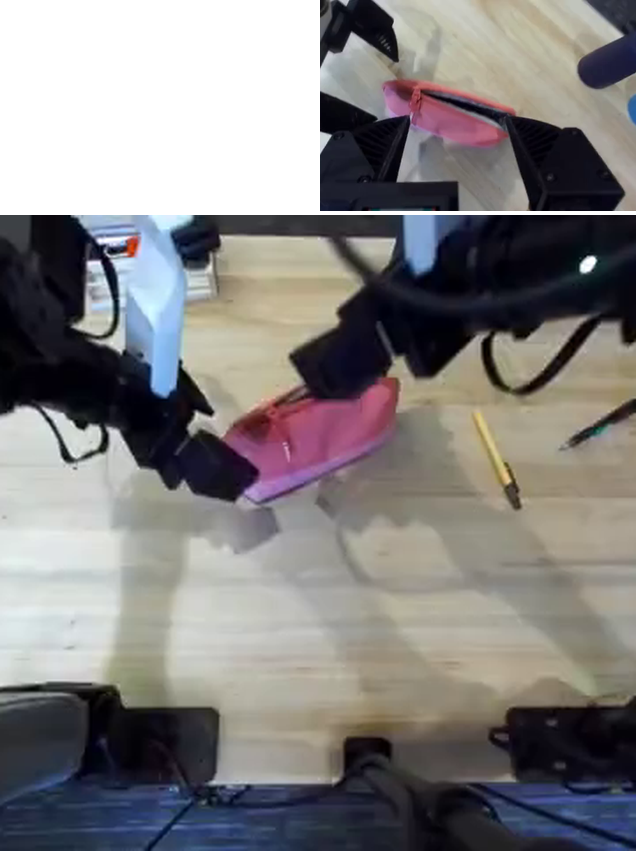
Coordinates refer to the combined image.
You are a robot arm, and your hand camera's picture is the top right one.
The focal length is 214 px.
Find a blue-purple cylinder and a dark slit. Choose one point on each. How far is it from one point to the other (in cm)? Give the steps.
Blue-purple cylinder: pixel (610, 58), depth ≈ 35.6 cm
Dark slit: pixel (464, 103), depth ≈ 32.9 cm
Gap across the image ≈ 25.6 cm
Depth gap = 35.6 - 32.9 = 2.7 cm
Distance = √(gap across the image² + depth gap²) = √(25.6² + 2.7²) = 25.7 cm
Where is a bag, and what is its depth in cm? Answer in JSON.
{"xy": [447, 118], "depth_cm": 33.5}
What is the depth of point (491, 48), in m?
0.440
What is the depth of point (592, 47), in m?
0.445
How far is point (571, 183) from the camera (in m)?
0.106
